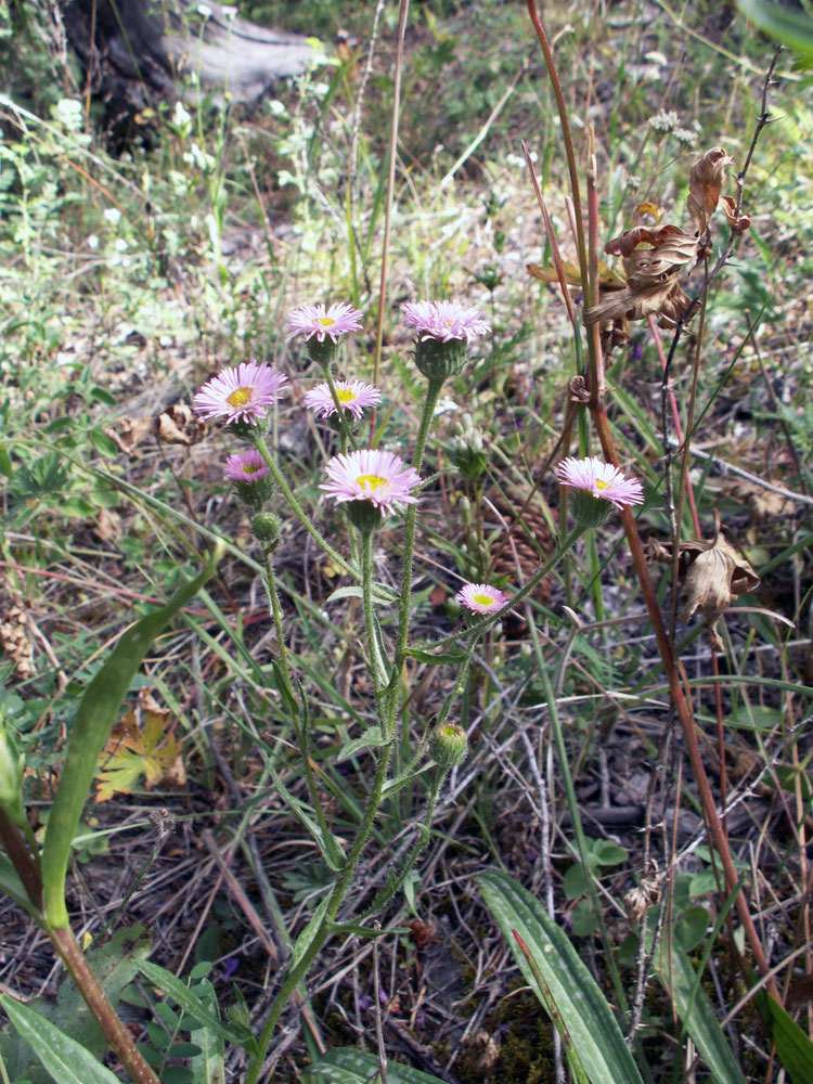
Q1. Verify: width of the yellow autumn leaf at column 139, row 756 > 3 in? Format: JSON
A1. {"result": false}

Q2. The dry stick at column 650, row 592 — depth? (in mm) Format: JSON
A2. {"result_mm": 215}

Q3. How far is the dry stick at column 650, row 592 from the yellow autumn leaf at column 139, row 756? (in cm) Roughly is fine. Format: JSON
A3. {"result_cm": 15}

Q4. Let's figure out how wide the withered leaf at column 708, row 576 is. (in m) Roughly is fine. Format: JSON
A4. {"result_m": 0.02}

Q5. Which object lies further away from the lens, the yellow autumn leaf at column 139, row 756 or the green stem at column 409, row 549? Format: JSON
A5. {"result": "yellow autumn leaf"}

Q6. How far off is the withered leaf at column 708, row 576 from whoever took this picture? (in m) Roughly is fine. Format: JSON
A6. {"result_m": 0.20}

